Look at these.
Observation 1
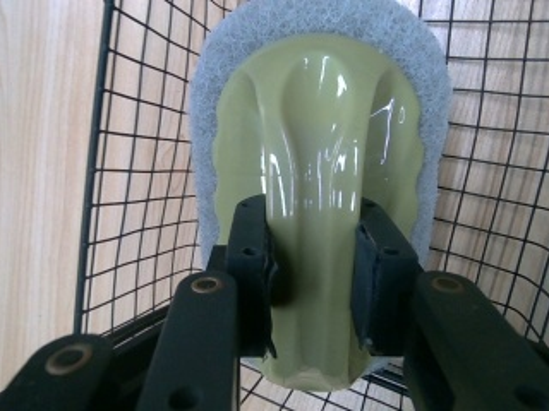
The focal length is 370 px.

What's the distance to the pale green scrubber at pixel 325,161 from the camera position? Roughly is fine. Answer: around 0.08 m
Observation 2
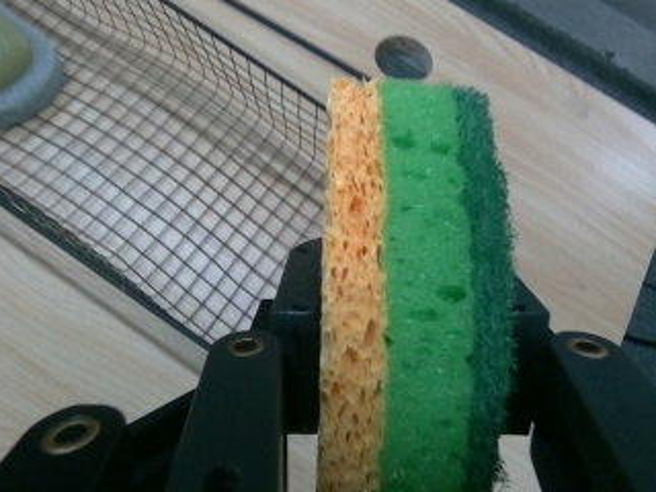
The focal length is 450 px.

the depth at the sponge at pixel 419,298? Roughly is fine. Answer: around 0.06 m
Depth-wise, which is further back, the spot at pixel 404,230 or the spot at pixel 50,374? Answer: the spot at pixel 50,374
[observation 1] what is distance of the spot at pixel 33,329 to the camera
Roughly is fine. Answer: around 0.27 m
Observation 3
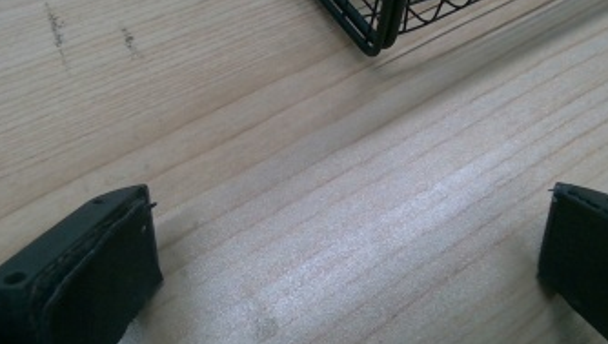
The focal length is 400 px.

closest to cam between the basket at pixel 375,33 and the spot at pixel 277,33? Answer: the basket at pixel 375,33
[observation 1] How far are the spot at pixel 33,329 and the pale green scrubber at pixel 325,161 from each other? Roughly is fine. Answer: around 0.28 m
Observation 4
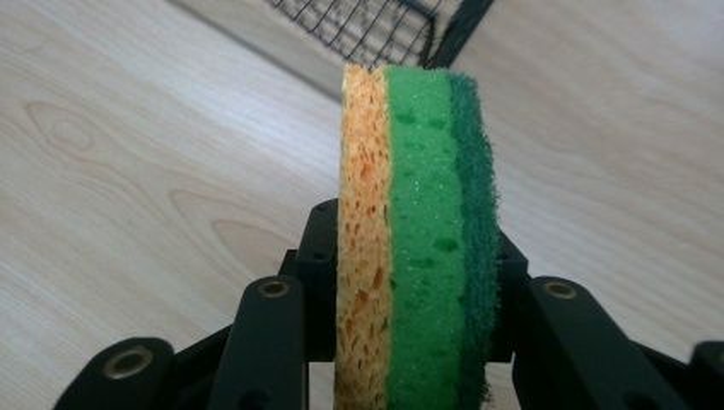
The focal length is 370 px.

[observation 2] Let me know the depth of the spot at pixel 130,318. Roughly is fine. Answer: around 0.28 m
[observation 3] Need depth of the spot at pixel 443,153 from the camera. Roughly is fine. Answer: around 0.11 m
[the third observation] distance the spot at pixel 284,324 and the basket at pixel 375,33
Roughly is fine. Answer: around 0.08 m
